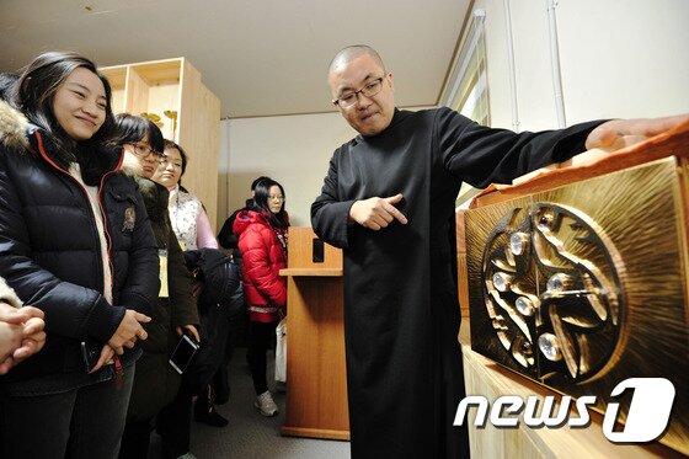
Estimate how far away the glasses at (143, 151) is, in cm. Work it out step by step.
Edge pixels: (127, 145), (163, 155)
Real size ≈ 14.8 cm
Size in the image = √((163 - 127)² + (155 - 145)²) = 37 px
Focal length ≈ 310 px
Depth = focal length × real size / size in the image = 310 × 14.8 / 37 = 124.0 cm
